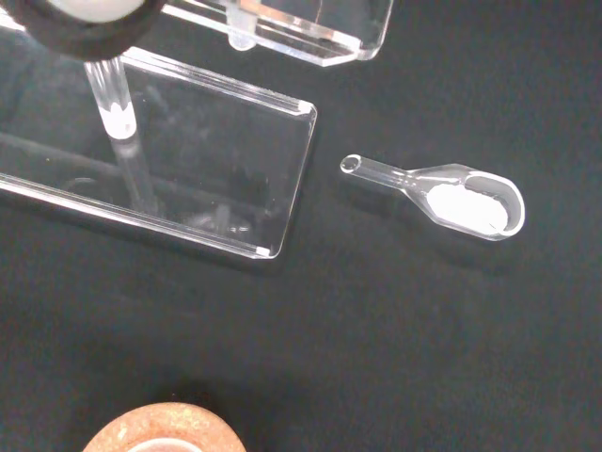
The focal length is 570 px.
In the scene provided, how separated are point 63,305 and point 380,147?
18.9cm

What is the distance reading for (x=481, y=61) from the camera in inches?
14.29

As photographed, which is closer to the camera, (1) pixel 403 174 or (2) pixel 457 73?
(1) pixel 403 174

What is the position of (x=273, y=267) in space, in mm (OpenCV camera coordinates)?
(-16, 22, 303)

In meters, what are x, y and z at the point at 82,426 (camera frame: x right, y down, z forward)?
(-0.102, 0.091, 0.266)

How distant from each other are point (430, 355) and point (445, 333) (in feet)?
0.048

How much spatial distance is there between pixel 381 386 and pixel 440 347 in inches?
1.54

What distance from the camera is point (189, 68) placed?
0.325m

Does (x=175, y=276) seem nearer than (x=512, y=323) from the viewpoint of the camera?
Yes

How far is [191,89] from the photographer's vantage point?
0.321m

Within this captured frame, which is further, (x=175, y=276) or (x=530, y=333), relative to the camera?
(x=530, y=333)

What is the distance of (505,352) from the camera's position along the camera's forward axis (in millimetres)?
312

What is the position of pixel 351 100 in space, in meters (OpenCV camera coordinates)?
(0.028, -0.075, 0.339)

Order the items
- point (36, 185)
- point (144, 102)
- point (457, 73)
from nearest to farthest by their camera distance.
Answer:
point (36, 185) < point (144, 102) < point (457, 73)

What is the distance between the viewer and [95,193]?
296mm

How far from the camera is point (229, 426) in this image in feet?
0.910

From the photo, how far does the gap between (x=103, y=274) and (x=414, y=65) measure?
21.8 cm

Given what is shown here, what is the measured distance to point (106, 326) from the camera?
280mm

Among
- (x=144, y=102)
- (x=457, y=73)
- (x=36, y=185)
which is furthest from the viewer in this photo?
(x=457, y=73)

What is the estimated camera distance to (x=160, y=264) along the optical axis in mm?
293

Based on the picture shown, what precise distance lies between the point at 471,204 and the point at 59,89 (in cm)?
23.2

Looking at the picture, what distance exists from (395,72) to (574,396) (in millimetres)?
209

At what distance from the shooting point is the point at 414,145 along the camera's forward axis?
1.109 feet
